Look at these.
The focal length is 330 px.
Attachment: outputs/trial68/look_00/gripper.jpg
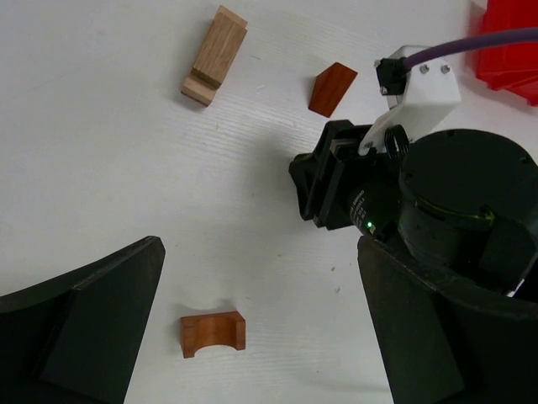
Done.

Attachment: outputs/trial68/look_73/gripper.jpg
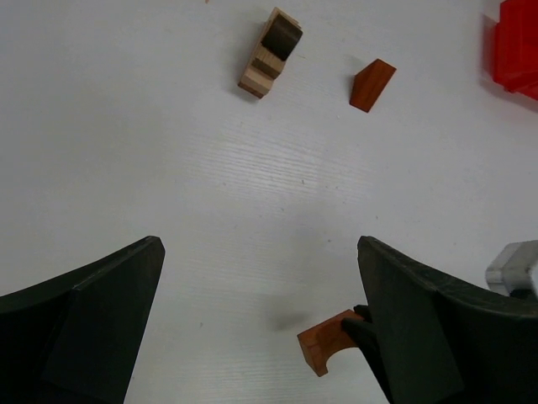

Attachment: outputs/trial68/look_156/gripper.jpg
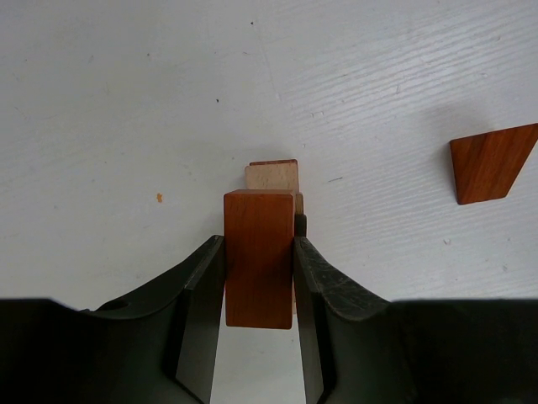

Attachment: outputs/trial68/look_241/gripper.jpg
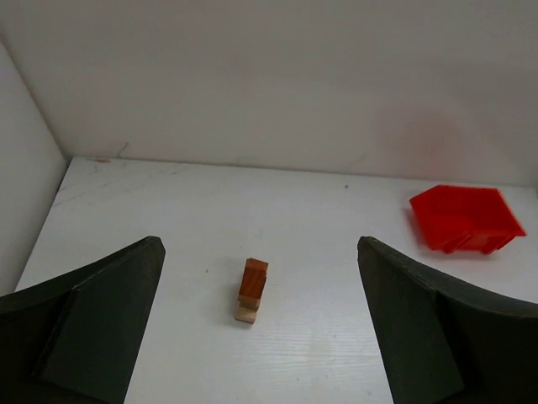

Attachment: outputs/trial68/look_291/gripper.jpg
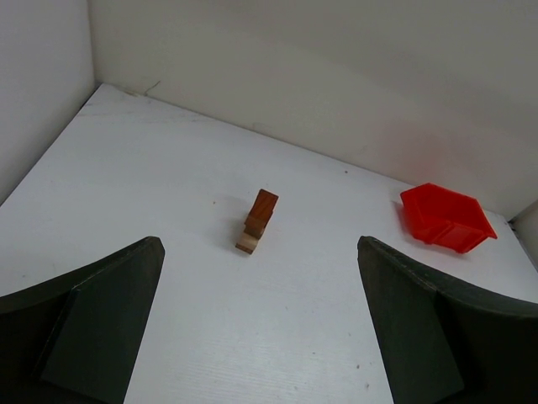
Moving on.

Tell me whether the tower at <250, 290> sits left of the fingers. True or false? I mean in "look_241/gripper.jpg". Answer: true
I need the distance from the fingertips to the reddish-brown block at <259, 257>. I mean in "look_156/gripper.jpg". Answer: roughly 0.011 m
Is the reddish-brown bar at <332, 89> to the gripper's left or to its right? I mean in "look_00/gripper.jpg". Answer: right
